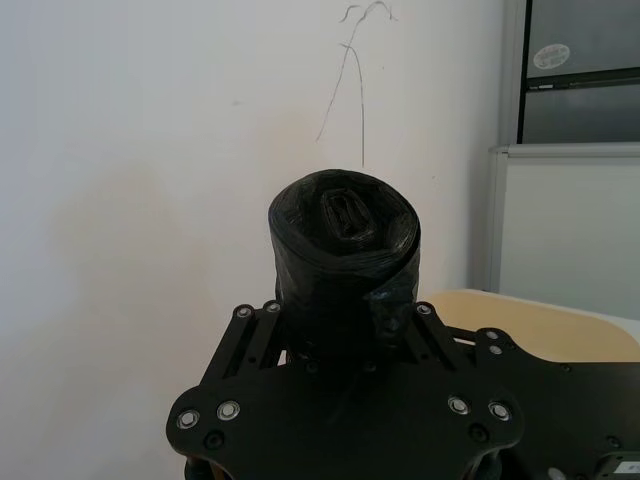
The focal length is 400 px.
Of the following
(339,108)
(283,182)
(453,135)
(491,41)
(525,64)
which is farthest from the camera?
(525,64)

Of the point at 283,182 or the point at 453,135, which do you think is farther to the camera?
the point at 453,135

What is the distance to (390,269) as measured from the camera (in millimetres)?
112

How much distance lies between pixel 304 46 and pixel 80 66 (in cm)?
18.3

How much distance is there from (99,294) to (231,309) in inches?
3.87

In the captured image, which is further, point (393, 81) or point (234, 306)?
point (393, 81)

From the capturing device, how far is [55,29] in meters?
0.17

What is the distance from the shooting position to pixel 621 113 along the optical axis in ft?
3.34

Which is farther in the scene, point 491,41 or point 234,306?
point 491,41

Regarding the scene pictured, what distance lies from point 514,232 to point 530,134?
0.45 m

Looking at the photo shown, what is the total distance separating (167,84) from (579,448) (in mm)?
234

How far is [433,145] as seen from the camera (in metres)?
0.60

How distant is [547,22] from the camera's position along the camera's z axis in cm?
103.6

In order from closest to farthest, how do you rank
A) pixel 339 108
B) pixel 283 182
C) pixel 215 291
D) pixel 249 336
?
pixel 249 336, pixel 215 291, pixel 283 182, pixel 339 108

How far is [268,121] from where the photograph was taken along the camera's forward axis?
28.7 cm

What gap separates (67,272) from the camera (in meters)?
0.18

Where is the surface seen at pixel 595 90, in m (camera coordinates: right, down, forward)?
(0.731, -0.399, 1.029)

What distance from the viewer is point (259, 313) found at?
0.15 m

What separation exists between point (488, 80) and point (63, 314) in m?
0.93

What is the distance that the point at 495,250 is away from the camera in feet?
2.85

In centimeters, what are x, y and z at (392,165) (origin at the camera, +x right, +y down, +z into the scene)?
(9.0, -9.3, 48.3)

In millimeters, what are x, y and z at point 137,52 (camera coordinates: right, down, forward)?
(-91, -95, 197)

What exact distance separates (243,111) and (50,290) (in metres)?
0.16
